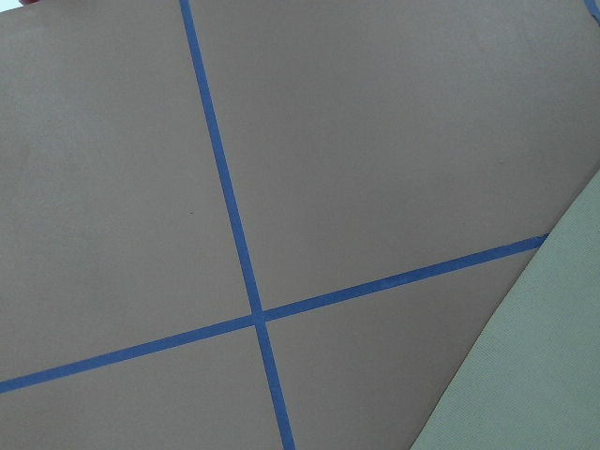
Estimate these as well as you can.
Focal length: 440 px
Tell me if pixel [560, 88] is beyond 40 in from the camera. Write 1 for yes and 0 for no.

0

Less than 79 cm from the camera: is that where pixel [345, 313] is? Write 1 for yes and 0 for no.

1

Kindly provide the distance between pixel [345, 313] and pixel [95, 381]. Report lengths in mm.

235 mm.

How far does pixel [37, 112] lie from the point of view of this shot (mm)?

455 mm.

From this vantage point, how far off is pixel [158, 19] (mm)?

467 mm.

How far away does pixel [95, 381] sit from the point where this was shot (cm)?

39.5 cm.

